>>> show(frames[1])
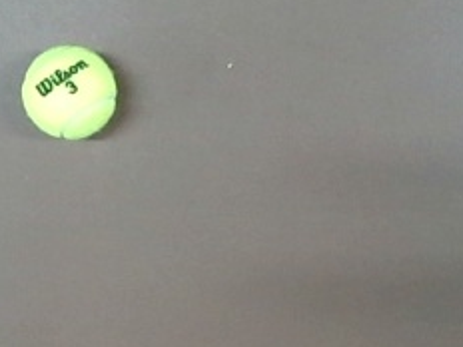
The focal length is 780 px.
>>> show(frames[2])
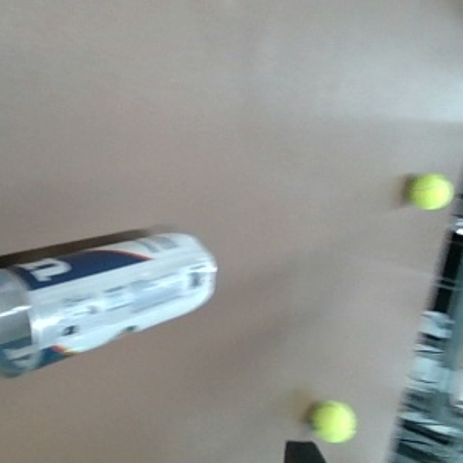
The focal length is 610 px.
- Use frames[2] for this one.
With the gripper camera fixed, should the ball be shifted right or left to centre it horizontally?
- left
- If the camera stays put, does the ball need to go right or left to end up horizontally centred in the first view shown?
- right
